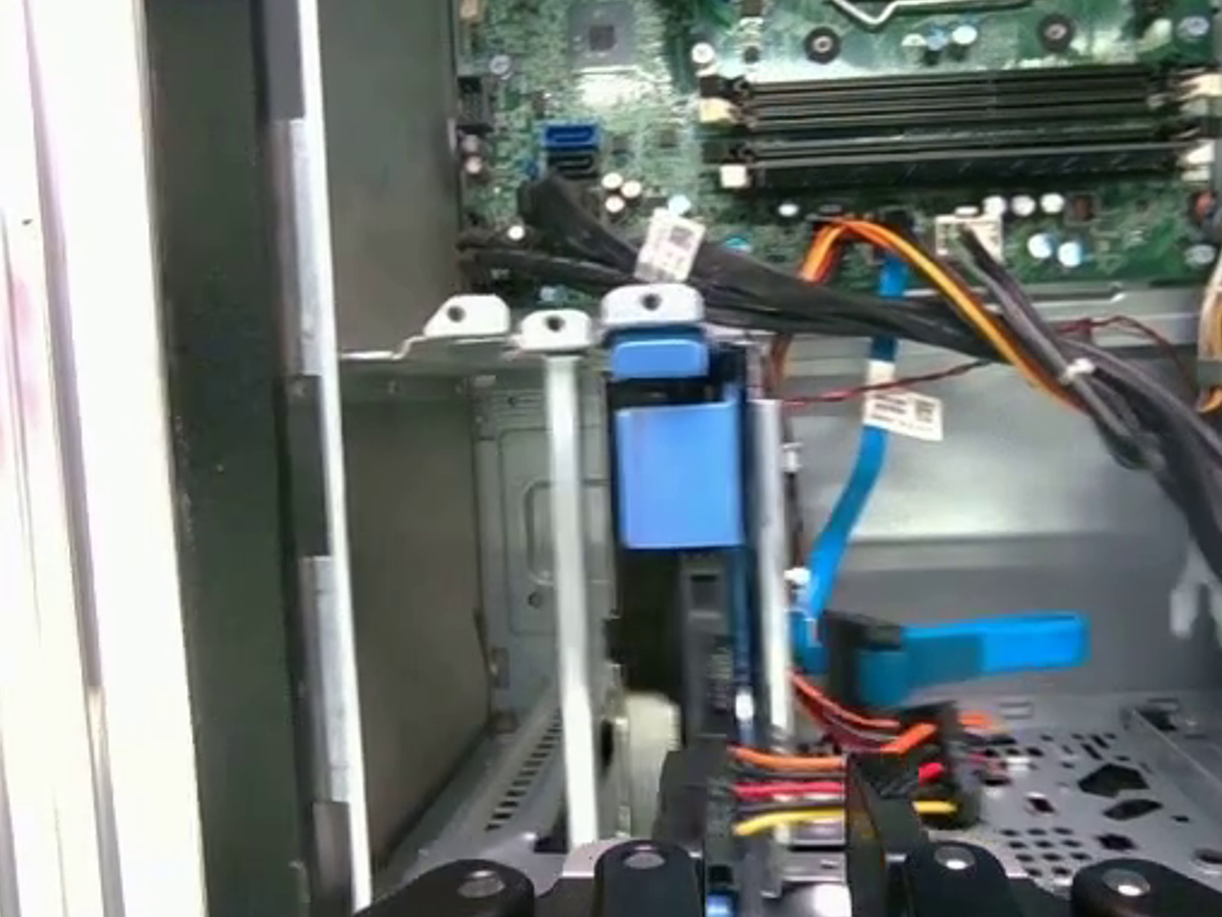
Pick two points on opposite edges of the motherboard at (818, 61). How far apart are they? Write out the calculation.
Actual size ≈ 24.3 cm
Opposite edges: (458, 61), (1213, 61)
Apparent size = 1213 − 458 = 755 px
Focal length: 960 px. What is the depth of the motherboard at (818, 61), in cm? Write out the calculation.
Depth = focal length × actual size / apparent size = 960 × 24.3 / 755 = 30.9 cm
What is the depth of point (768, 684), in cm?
18.8
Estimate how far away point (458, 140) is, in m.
0.307
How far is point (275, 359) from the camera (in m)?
0.162
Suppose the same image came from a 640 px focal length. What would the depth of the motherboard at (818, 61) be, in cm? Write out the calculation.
Depth = focal length × actual size / apparent size = 640 × 24.3 / 755 = 20.6 cm
